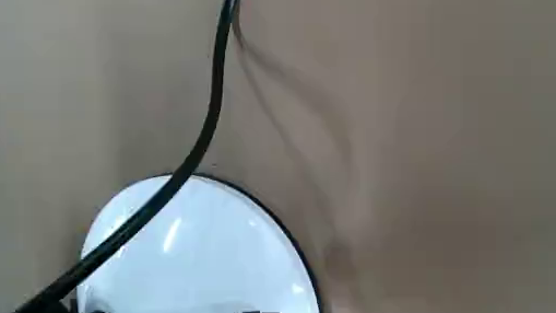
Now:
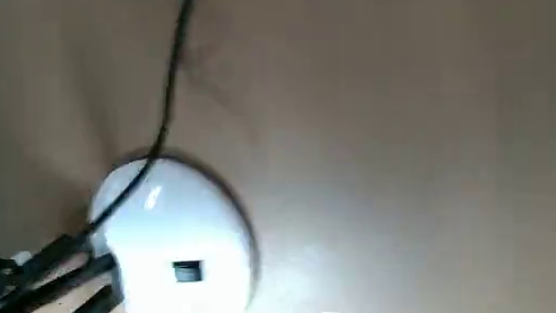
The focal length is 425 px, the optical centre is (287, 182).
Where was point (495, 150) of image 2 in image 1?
out of view
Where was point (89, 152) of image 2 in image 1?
[91, 169]
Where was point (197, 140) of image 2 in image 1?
[247, 150]
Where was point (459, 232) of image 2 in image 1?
out of view
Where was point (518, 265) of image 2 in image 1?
out of view
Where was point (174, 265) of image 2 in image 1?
out of view
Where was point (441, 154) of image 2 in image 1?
out of view
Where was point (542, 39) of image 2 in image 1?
out of view
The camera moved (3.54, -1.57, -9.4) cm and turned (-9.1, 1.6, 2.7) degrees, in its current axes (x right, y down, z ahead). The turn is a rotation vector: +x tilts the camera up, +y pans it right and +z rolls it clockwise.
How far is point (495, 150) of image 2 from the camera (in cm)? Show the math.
In image 1: out of view, so can't triangulate
Depth by eye ≈ 21.7 cm
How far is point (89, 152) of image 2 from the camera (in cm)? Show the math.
In image 1: (91, 169)
Lens distortion: small
Without the rotation = (91, 169) rotated by (9.1, -1.6, -2.7) degrees = (71, 110)
Disparity in y = 110 - 152 = -42 px
Pixels from centre = 110 - 182 = -72 px
Depth = (focal length * move down - pixels from centre * move ahead) / disparity = (425 * (-1.57) - (-72) * (-9.4)) / (-42) = (-667.25 - 676.8) / (-42) = -1344.05 / (-42) = 32.0 cm
